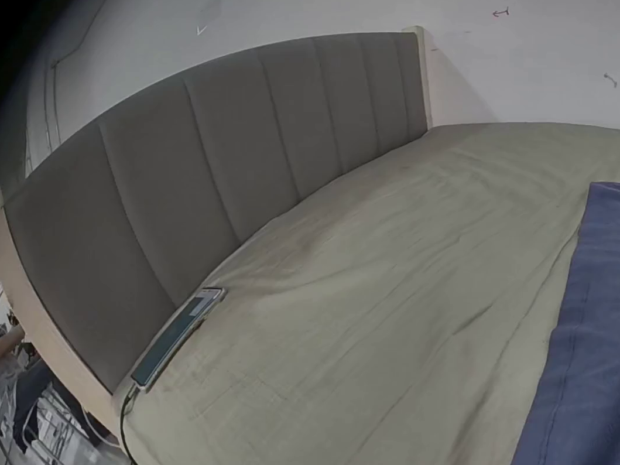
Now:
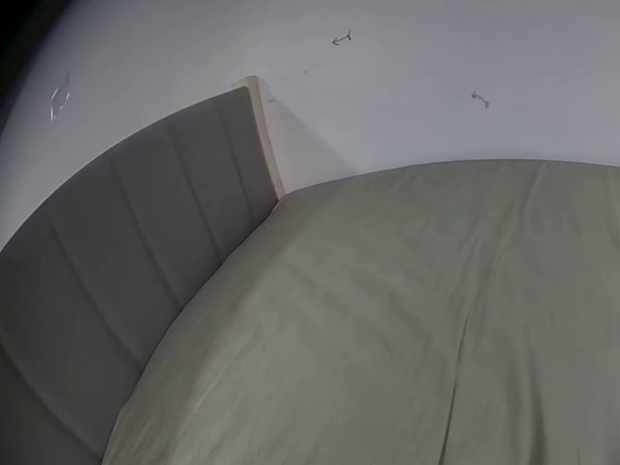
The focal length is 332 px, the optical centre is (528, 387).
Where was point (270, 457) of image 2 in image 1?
[439, 219]
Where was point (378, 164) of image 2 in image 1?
[518, 117]
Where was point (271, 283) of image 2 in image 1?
[436, 160]
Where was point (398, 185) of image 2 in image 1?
[538, 130]
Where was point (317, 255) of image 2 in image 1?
[476, 152]
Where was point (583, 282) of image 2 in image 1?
out of view
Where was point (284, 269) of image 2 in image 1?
[447, 155]
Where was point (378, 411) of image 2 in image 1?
[532, 208]
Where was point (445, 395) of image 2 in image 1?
[581, 209]
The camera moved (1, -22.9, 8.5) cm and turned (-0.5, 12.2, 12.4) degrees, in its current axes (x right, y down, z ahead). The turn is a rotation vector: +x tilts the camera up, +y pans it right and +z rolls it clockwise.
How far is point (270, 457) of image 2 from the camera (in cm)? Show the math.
In image 1: (439, 219)
Lens distortion: too large to triangulate
Depth by eye ~ 23.3 cm
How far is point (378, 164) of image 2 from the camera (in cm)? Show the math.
In image 1: (518, 117)
Lens distortion: too large to triangulate
Depth by eye ~ 69.4 cm
